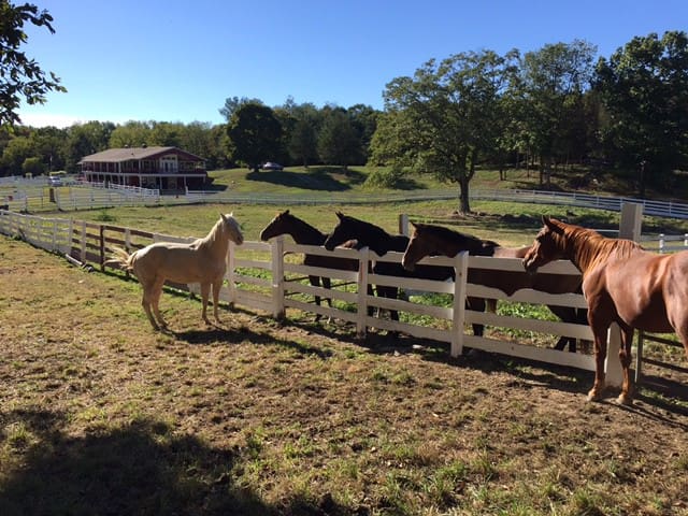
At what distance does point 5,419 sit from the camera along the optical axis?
4.60 m

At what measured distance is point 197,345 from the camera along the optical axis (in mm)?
6973

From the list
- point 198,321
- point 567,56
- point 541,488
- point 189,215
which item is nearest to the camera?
point 541,488

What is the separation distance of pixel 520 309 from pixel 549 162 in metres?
53.5

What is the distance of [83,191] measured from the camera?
4869cm

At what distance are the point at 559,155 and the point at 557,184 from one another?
19.3 ft

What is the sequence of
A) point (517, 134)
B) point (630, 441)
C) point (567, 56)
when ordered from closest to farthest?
point (630, 441) → point (517, 134) → point (567, 56)

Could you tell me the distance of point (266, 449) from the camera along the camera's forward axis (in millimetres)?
3990

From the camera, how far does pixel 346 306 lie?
8945 millimetres

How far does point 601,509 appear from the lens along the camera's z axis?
3.10 m

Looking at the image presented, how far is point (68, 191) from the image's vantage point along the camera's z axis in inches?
1951

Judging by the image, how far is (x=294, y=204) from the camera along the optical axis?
43.4 m

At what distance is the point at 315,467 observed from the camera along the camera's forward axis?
3.74m

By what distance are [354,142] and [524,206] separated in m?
44.5

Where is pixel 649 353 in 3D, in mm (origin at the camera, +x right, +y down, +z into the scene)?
(3955, 1230, 6180)

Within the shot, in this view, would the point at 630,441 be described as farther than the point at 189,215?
No

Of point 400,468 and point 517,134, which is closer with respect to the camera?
point 400,468

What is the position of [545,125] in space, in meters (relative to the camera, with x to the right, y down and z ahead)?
(21.37, -14.07, 50.66)

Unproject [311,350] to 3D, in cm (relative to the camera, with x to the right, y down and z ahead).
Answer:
(-45, 128, 660)

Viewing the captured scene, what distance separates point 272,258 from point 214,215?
2522 cm

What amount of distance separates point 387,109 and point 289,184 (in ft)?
108

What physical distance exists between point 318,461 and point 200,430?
1.24 meters

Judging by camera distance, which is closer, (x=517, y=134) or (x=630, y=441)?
(x=630, y=441)
